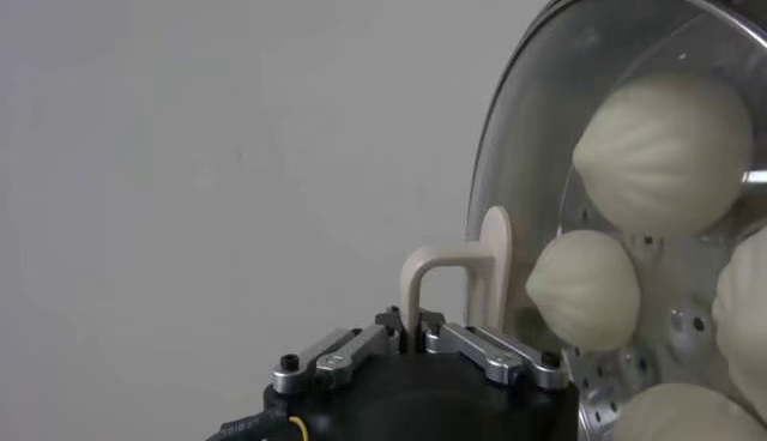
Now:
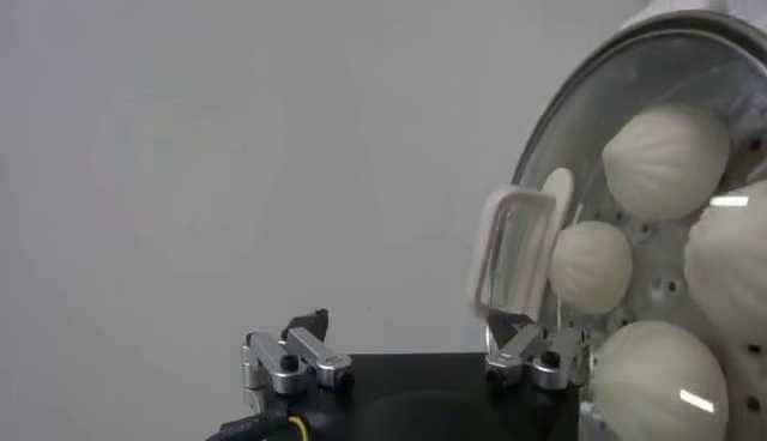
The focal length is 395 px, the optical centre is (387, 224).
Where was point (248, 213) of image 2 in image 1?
[201, 264]
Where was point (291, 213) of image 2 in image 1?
[249, 255]
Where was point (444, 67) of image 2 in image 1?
[386, 52]
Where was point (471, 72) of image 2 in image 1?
[419, 51]
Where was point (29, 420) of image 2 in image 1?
out of view
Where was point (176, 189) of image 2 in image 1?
[117, 254]
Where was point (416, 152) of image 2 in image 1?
[374, 157]
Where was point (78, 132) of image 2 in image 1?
out of view
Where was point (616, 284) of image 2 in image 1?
[621, 319]
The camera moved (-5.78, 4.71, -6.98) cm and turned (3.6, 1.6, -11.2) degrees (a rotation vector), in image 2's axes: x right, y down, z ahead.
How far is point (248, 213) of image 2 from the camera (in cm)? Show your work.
Same point in image 1: (201, 264)
Lens distortion: small
Without the rotation = (201, 264) rotated by (-3.6, -1.6, 11.2) degrees = (180, 251)
Disparity in x = 180 − 248 = -68 px
Pixels from centre = 180 − 387 = -207 px
Depth = (focal length × move right − pixels from centre × move ahead) ÷ disparity = (395 × (-5.78) − (-207) × (-6.98)) ÷ (-68) = (-2283.1 − 1444.86) ÷ (-68) = -3727.96 ÷ (-68) = 54.8 cm
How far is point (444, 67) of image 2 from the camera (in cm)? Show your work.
Same point in image 1: (386, 52)
Lens distortion: small
Without the rotation = (386, 52) rotated by (-3.6, -1.6, 11.2) degrees = (405, 83)
Disparity in x = 405 − 444 = -39 px
Pixels from centre = 405 − 387 = 18 px
Depth = (focal length × move right − pixels from centre × move ahead) ÷ disparity = (395 × (-5.78) − 18 × (-6.98)) ÷ (-39) = (-2283.1 − (-125.64)) ÷ (-39) = -2157.46 ÷ (-39) = 55.3 cm
